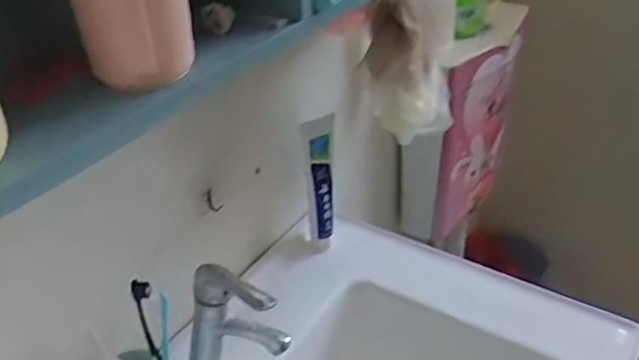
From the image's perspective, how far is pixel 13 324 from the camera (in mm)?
581

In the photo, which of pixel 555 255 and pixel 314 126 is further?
pixel 555 255

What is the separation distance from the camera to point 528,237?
66.34 inches

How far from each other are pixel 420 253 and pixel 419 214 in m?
0.346

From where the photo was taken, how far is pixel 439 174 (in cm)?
111.8

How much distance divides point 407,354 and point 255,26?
0.511m

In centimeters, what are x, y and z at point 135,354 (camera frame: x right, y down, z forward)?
(-18.9, 17.9, 62.9)

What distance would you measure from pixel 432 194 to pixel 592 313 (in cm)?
44.6

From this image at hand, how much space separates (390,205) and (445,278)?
33.7cm

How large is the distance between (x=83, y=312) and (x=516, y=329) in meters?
0.566

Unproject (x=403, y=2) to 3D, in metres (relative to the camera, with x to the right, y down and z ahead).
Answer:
(0.097, -0.205, 0.707)

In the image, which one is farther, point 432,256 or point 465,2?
point 465,2

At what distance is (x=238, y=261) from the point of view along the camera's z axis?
0.817m

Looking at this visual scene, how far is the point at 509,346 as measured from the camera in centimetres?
76.4

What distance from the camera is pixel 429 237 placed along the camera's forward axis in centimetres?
128.0

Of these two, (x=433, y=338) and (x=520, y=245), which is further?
(x=520, y=245)

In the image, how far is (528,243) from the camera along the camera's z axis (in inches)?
65.38

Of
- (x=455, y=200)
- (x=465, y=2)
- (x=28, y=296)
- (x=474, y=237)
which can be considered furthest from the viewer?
(x=474, y=237)

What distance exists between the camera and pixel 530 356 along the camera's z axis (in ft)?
2.466

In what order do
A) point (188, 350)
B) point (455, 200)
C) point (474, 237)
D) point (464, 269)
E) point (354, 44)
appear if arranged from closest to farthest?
point (188, 350) < point (354, 44) < point (464, 269) < point (455, 200) < point (474, 237)

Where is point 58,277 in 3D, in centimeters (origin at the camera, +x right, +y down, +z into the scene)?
(-26.5, 9.9, 62.2)

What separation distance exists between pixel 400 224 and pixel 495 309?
1.409ft

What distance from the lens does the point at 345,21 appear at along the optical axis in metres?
0.780
